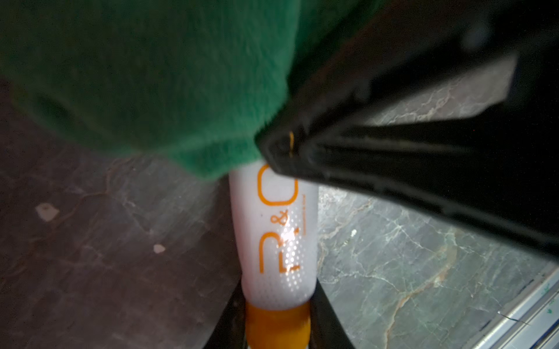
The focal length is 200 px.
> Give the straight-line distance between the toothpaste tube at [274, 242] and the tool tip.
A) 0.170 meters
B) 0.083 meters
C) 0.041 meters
C
